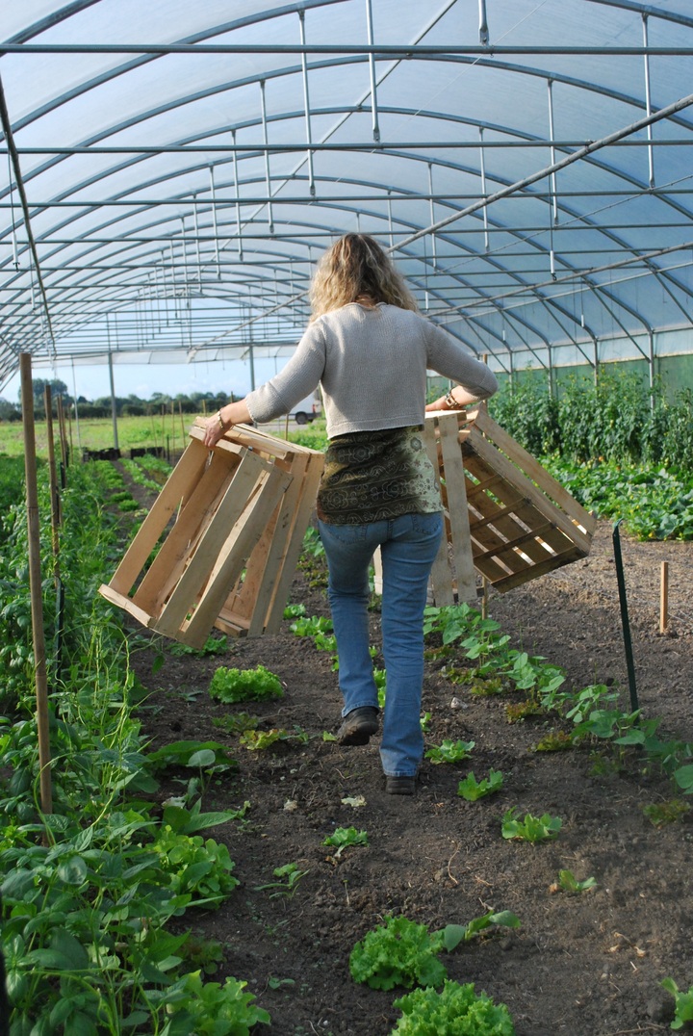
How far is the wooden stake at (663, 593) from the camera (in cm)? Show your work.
Edges: (664, 560), (663, 635)
Actual size ~ 36.9 cm
Size in pixels = sqrt((664 - 663)**2 + (635 - 560)**2) = 75 px
Focal length ~ 980 px
Distance from the camera = focal length * actual size / size in pixels = 980 * 36.9 / 75 = 482.2 cm
